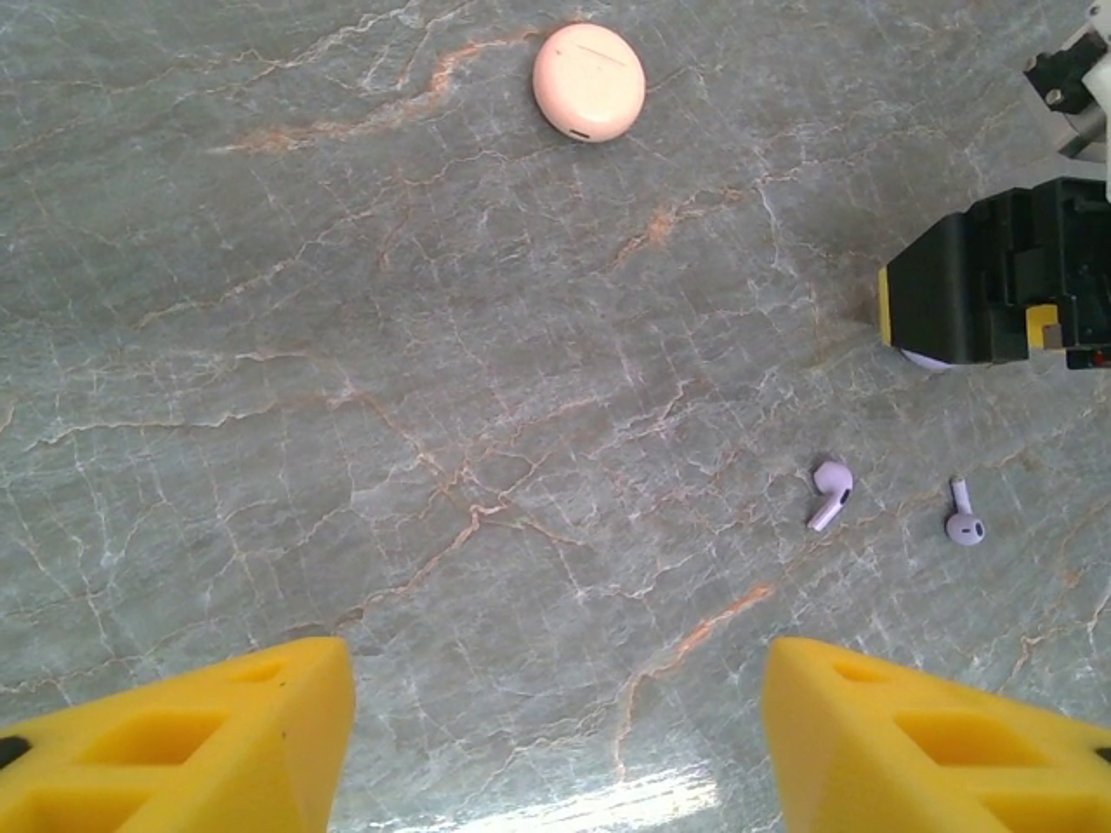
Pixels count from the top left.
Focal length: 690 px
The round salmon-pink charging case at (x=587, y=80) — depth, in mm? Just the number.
285

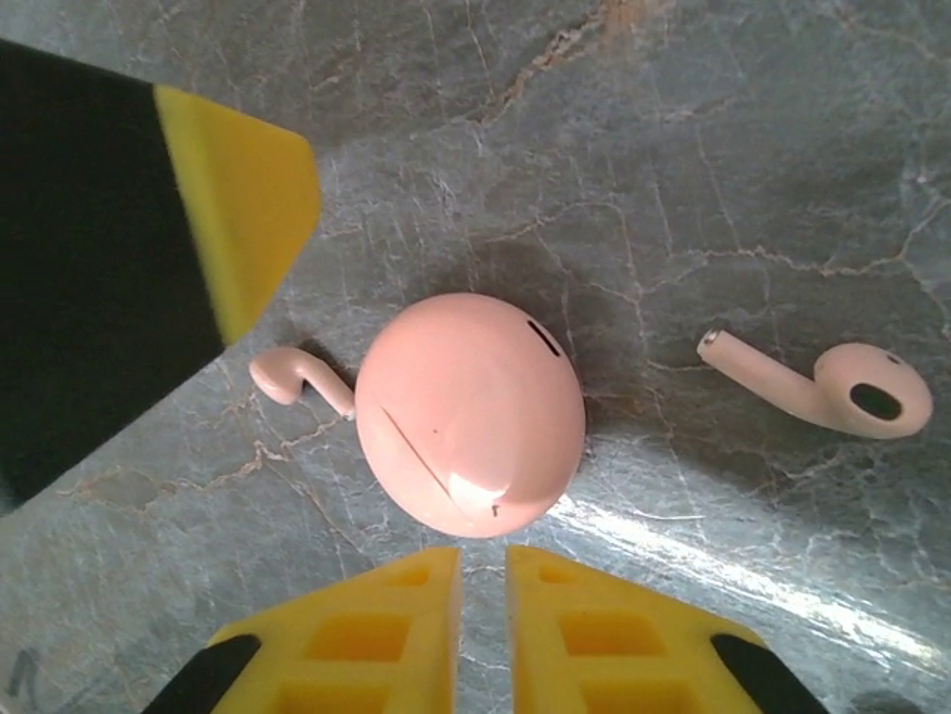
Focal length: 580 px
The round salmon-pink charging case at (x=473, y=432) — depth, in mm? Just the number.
106

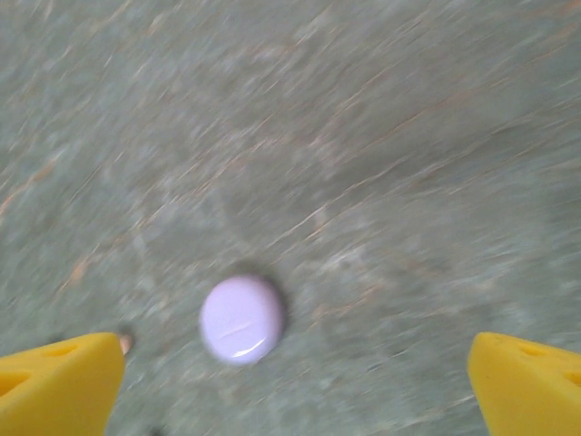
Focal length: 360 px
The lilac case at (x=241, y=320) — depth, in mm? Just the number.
198

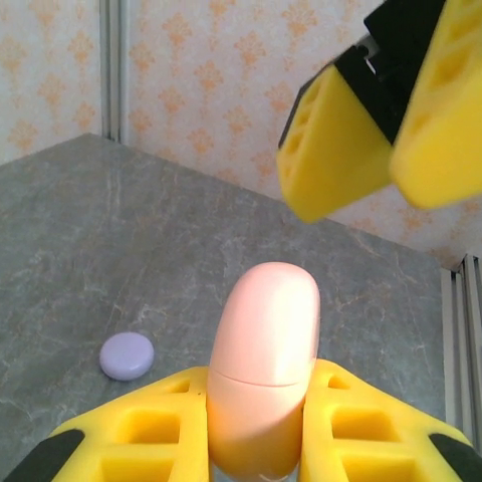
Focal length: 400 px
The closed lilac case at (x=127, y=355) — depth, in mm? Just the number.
362

